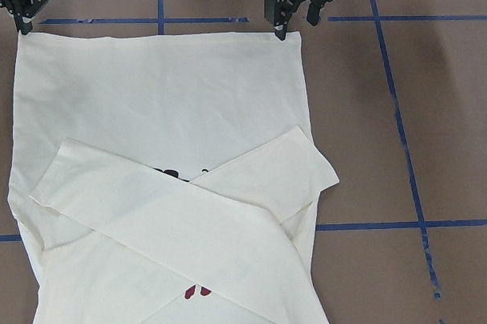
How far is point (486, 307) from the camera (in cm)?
81.1
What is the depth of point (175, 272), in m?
0.806
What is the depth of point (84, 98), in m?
0.924
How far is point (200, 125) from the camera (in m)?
0.915
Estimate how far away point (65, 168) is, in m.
0.867
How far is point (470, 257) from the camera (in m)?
0.843
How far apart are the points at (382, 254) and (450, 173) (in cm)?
18.9
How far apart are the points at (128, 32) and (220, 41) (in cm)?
16.5
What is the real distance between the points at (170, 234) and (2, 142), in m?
0.311
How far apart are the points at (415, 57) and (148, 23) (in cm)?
48.8
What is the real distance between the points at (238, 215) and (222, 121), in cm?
16.9
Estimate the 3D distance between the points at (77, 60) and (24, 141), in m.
0.174
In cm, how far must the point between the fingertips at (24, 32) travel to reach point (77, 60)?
9.7
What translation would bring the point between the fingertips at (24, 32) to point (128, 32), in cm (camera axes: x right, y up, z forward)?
16.2, 1.8, 7.6
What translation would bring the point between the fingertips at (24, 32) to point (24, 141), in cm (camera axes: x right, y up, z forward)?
0.8, -18.1, -2.4
